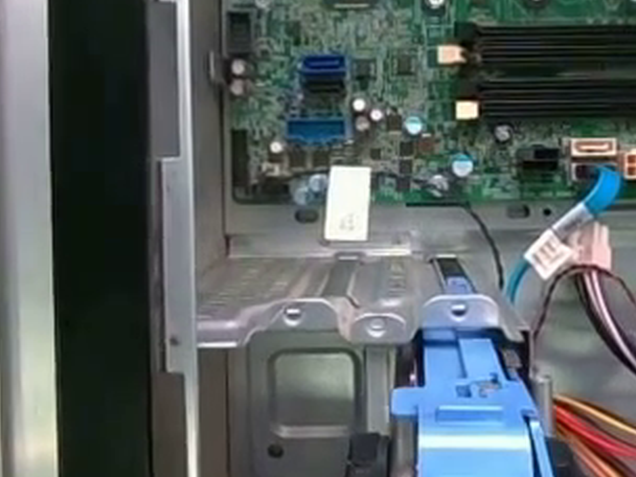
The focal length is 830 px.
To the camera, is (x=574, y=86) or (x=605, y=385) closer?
(x=574, y=86)

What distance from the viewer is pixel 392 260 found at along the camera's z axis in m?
0.302

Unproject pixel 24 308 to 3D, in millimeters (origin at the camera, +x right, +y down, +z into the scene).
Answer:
(-119, 28, 357)

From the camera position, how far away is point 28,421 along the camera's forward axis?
362 millimetres

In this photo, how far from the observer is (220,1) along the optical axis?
1.042 ft

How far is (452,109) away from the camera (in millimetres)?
314

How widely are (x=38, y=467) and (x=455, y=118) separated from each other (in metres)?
0.223

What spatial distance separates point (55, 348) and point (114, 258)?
21 mm

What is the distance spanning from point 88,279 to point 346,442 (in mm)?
200

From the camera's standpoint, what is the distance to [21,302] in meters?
0.356

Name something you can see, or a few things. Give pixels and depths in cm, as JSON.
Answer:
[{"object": "disk", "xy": [473, 444], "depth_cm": 12.6}]

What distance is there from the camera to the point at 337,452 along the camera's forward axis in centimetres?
34.9

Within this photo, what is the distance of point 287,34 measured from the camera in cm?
31.6

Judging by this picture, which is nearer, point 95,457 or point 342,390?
point 95,457

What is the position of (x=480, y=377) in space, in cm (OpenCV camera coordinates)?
(3.1, 2.6, 15.8)

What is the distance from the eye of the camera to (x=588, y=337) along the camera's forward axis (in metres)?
0.329

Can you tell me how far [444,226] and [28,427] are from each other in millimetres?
190

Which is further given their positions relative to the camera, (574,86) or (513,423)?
(574,86)
